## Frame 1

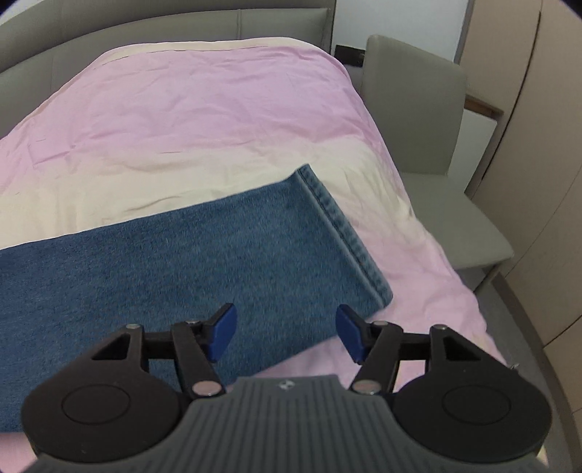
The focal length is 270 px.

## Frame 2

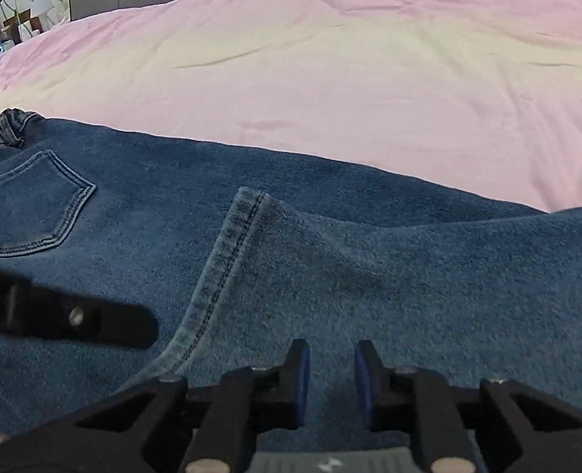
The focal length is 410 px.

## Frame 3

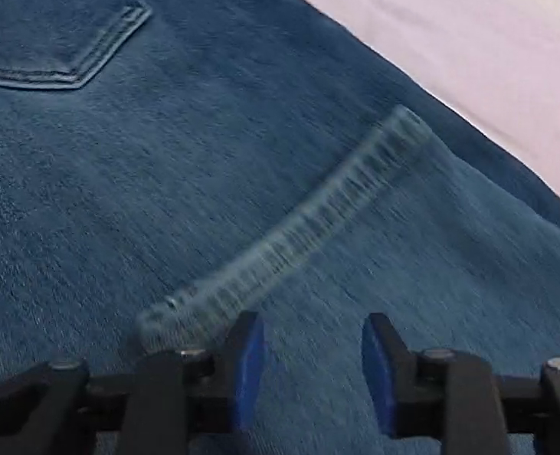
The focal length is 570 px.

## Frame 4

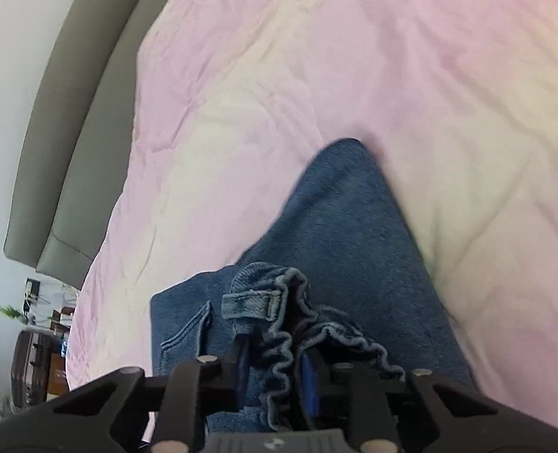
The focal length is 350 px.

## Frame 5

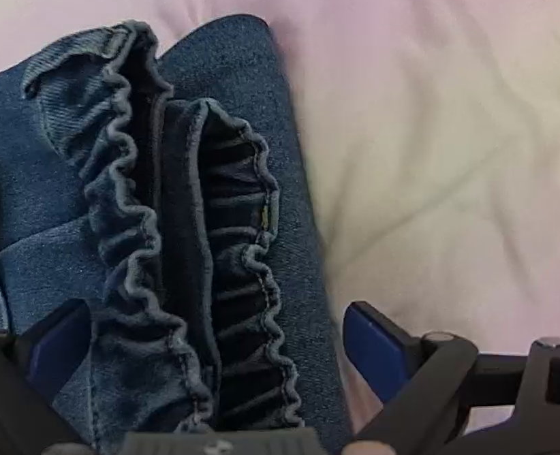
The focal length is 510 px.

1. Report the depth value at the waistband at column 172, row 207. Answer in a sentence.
I'd say 145 mm.
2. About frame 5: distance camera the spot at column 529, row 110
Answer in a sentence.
The depth is 183 mm.
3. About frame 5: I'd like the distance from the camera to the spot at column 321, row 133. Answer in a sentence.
That's 220 mm.
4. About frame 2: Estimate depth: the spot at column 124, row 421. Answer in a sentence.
The spot at column 124, row 421 sits about 75 mm away.
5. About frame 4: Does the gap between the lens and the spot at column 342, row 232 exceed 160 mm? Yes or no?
yes
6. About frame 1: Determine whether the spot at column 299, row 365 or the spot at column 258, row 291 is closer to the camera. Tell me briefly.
The spot at column 299, row 365.
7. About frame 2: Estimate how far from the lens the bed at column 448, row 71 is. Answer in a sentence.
The bed at column 448, row 71 sits about 358 mm away.
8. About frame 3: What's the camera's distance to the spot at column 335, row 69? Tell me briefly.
Close to 254 mm.
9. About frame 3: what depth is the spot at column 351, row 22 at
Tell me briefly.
Somewhere near 280 mm.
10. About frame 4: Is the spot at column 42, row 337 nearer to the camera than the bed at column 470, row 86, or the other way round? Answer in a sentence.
That would be the bed at column 470, row 86.
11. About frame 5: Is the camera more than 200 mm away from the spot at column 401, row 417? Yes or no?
no
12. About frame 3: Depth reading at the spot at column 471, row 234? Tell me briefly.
Maybe 217 mm.
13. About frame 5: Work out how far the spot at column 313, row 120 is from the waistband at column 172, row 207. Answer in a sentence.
That's roughly 101 mm.
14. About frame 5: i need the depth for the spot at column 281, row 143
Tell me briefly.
196 mm from the camera.
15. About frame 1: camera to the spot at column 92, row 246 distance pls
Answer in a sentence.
Its depth is about 242 mm.
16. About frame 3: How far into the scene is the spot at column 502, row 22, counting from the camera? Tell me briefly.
306 mm from the camera.
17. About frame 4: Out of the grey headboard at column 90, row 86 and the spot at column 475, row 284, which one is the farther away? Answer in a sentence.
The grey headboard at column 90, row 86 is farther.
